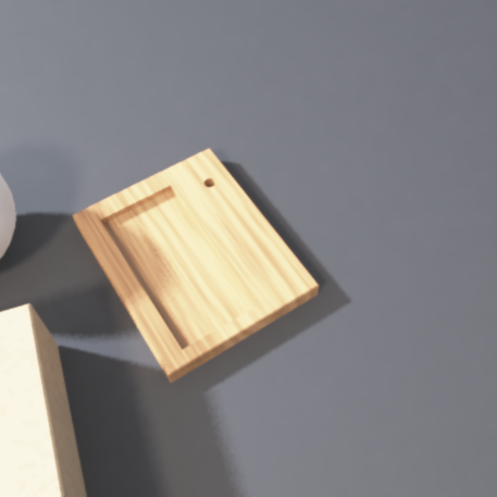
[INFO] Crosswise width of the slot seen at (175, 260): 35 mm
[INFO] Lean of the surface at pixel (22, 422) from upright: 90°
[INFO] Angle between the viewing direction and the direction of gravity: 31°
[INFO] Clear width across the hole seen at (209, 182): 5 mm
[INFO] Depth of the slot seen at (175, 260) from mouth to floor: 4 mm
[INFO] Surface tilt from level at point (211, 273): 0°
